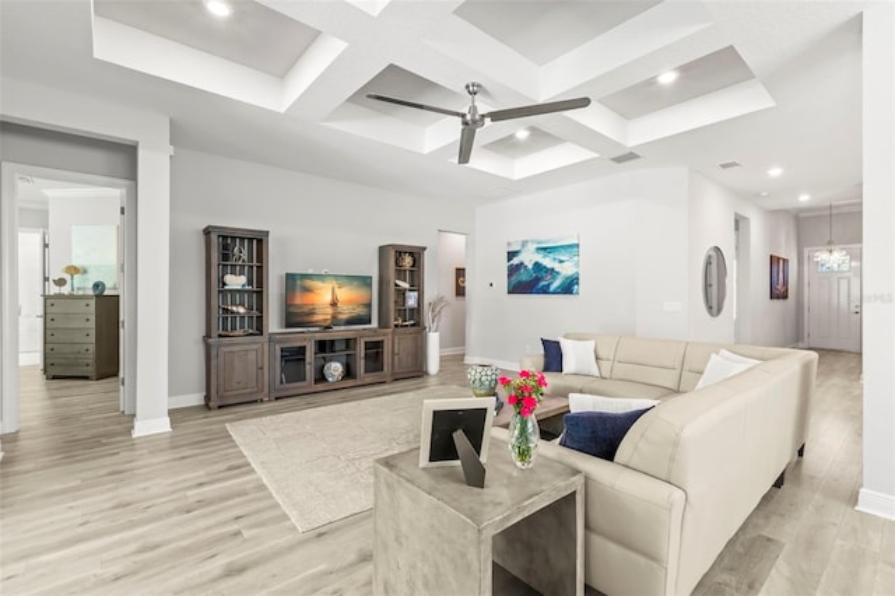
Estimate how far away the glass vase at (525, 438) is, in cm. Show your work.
Edge pixels: (525, 416), (522, 469)
Physical size ≈ 19.6 cm
Apparent size = sqrt((525 - 522)^2 + (469 - 416)^2) = 53 px
Focal length ≈ 430 px
Depth = focal length * physical size / apparent size = 430 * 19.6 / 53 = 159.0 cm
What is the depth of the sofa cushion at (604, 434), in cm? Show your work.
Edge pixels: (564, 417), (646, 412)
Physical size ≈ 33.7 cm
Apparent size = sqrt((646 - 564)^2 + (417 - 412)^2) = 82 px
Depth = focal length * physical size / apparent size = 430 * 33.7 / 82 = 176.7 cm
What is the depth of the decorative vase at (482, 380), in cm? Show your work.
Edge pixels: (482, 364), (482, 397)
Physical size ≈ 25.1 cm
Apparent size = 397 - 364 = 33 px
Depth = focal length * physical size / apparent size = 430 * 25.1 / 33 = 327.1 cm
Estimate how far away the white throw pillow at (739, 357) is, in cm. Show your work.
Edge pixels: (718, 351), (757, 364)
Physical size ≈ 32.0 cm
Apparent size = sqrt((757 - 718)^2 + (364 - 351)^2) = 41 px
Depth = focal length * physical size / apparent size = 430 * 32.0 / 41 = 335.6 cm
